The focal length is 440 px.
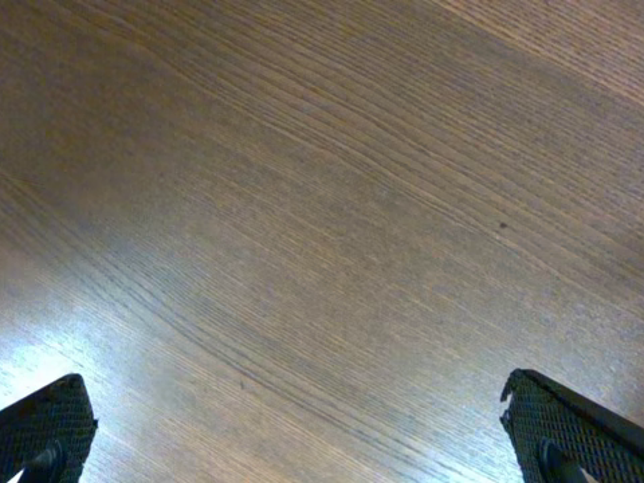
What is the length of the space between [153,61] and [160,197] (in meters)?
0.091

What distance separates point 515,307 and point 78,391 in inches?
9.95

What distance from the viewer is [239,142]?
0.930 feet

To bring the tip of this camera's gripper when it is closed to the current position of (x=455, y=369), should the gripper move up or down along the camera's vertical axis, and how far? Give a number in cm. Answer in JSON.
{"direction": "down", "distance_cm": 5.0}

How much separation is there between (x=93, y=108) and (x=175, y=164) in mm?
71

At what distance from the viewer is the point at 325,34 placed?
10.45 inches

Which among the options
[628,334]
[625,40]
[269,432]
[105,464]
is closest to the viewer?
[625,40]

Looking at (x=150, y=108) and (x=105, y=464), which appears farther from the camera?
(x=105, y=464)

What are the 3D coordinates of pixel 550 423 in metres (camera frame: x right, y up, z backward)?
(0.042, -0.034, -0.082)

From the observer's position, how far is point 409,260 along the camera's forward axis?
279mm

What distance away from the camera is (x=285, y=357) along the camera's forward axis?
30.2 cm

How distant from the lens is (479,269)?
274 mm

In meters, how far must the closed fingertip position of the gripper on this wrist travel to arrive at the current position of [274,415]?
0.236

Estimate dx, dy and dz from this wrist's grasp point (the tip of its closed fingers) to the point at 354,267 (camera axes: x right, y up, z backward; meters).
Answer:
(0.026, 0.017, -0.190)

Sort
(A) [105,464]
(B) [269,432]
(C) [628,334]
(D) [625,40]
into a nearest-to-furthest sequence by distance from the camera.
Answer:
(D) [625,40], (C) [628,334], (B) [269,432], (A) [105,464]

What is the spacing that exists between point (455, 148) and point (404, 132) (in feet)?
0.105

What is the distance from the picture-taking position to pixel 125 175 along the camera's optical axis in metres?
0.299

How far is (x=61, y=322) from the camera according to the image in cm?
32.5

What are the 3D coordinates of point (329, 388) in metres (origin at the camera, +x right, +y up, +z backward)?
(0.005, -0.102, -0.301)

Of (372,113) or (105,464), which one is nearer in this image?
(372,113)

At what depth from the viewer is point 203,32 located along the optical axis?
276 mm

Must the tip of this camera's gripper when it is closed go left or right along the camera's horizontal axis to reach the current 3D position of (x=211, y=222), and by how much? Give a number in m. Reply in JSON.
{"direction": "left", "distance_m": 0.071}

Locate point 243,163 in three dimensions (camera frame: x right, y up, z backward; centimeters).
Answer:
(-5.2, 5.2, -28.5)

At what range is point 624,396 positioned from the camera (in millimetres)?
273

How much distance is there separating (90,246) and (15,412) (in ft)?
0.880

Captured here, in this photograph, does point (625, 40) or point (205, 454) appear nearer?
point (625, 40)

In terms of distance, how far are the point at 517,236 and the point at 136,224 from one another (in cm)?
25.2
